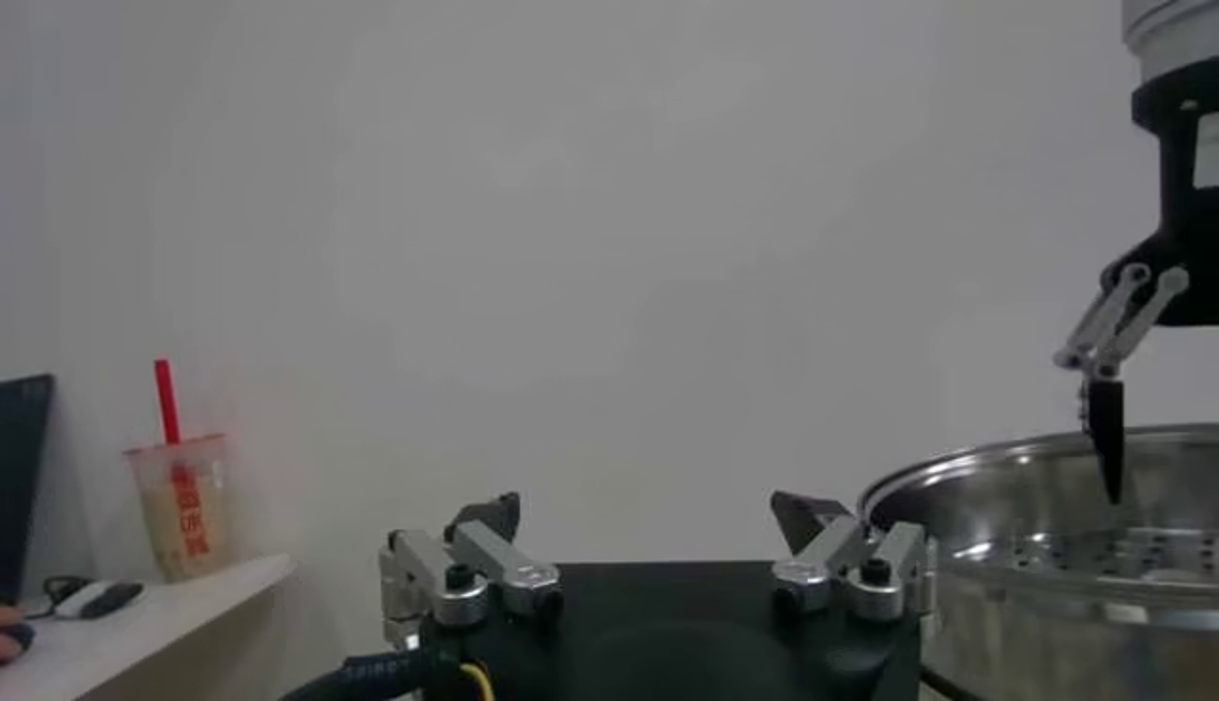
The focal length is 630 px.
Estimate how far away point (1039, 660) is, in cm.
25.8
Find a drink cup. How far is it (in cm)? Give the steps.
Pixel: (181, 500)
Edge pixels: (156, 387), (212, 569)
Size in the image = sqrt((212 - 156)**2 + (569 - 387)**2) = 190 px
True size ~ 20.1 cm
Distance from the camera = focal length * true size / size in the image = 630 * 20.1 / 190 = 66.6 cm
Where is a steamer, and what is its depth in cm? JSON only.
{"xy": [1067, 500], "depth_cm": 45.0}
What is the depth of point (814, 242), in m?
0.64
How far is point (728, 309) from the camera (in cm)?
64.4
